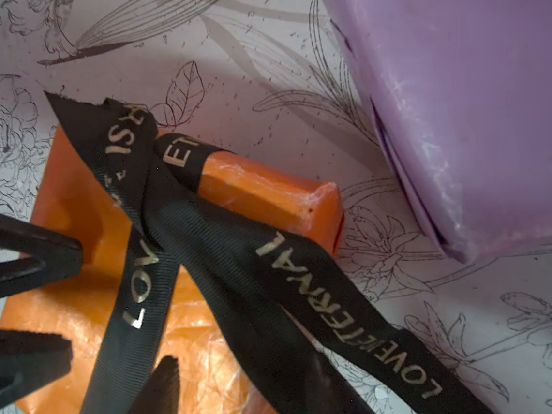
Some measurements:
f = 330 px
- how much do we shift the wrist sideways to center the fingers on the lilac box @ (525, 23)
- right 7.9 cm
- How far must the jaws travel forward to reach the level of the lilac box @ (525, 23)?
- 3.9 cm
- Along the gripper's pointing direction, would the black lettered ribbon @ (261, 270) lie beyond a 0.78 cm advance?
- yes
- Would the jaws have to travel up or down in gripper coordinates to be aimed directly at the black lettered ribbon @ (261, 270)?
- up
